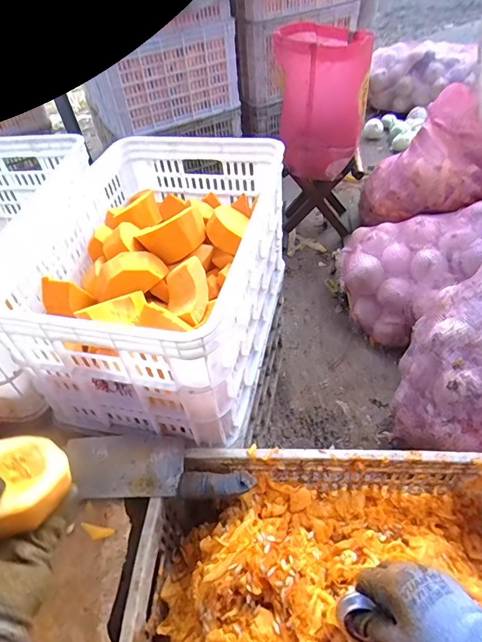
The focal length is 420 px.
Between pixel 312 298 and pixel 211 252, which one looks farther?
pixel 312 298

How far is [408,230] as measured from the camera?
3.775 ft

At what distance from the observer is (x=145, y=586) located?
0.55 metres

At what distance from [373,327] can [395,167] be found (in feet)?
1.78

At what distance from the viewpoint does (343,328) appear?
120.3 centimetres

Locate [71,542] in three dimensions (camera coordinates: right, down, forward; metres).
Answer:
(-0.234, 0.306, 0.579)

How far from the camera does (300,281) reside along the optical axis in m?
1.35

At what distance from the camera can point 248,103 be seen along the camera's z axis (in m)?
1.78

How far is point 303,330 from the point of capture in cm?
119.4

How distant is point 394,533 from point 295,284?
839 mm

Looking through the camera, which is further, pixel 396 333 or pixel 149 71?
pixel 149 71

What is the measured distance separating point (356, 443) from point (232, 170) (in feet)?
2.17

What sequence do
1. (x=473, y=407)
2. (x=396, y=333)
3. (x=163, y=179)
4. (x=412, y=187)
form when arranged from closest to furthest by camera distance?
(x=473, y=407)
(x=163, y=179)
(x=396, y=333)
(x=412, y=187)

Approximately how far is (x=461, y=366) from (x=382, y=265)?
17.57 inches

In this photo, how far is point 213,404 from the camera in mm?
593

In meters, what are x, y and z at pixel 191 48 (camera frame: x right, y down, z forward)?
(-0.175, -0.962, 1.472)

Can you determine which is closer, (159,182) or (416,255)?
(159,182)

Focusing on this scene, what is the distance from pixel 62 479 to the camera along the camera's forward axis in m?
0.39

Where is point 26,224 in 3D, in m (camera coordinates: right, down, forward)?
(-0.336, -0.152, 0.657)

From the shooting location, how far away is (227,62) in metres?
1.57

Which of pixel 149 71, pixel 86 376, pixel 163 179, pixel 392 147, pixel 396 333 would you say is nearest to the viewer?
pixel 86 376

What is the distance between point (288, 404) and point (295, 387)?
5.3 cm

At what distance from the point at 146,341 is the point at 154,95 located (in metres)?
1.32
